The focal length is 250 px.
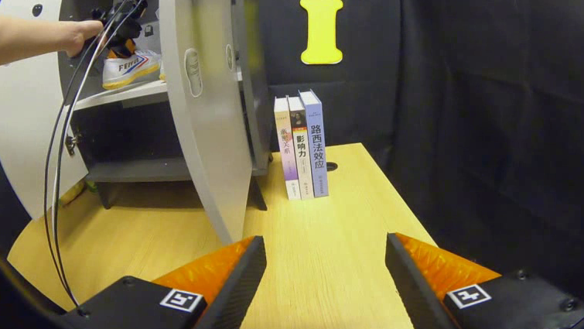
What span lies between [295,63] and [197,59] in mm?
681

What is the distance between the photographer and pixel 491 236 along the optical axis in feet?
1.996

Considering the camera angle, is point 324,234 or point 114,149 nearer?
point 324,234

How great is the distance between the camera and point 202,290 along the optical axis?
0.299 feet

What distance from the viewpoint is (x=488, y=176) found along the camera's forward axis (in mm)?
601

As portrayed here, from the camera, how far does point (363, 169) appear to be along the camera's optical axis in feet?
2.301

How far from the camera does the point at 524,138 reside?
1.451 ft

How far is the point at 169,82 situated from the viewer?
17.4 cm

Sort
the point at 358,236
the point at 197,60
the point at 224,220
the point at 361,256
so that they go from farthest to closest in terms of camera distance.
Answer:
1. the point at 358,236
2. the point at 361,256
3. the point at 224,220
4. the point at 197,60

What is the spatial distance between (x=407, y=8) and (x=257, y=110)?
0.803 meters

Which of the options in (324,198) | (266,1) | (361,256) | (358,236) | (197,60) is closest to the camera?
(197,60)

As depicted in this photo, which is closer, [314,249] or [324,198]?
[314,249]

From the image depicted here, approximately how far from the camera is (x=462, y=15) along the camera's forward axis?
1.624ft

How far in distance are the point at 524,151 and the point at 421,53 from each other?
0.560 meters

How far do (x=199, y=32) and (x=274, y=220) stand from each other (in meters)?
0.441

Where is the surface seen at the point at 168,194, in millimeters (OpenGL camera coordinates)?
(-358, -109, -649)

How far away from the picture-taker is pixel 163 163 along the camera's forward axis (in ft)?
1.794

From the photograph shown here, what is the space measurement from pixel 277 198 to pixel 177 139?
1.177ft

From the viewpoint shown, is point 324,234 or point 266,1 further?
point 266,1

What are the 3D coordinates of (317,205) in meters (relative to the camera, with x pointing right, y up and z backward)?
(0.058, -0.110, -0.574)

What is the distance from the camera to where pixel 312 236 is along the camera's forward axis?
481 mm

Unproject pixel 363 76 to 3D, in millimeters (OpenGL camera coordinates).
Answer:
(278, 387, -878)

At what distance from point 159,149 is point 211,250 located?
1.156ft
